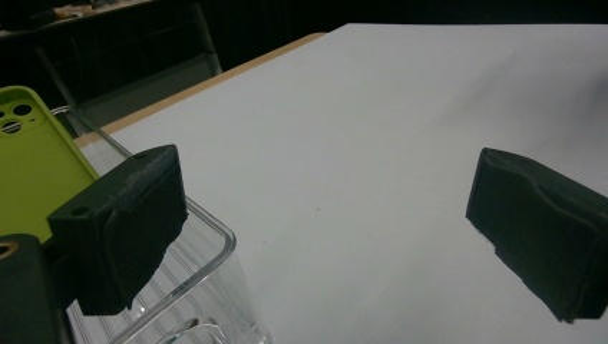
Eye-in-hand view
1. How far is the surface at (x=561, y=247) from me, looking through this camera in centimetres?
6.4
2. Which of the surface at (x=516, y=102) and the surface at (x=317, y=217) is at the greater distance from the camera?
surface at (x=516, y=102)
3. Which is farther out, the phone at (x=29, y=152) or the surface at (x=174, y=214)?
phone at (x=29, y=152)
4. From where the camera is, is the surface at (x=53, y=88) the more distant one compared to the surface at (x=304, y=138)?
yes
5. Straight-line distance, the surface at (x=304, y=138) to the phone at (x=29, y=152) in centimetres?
22.1
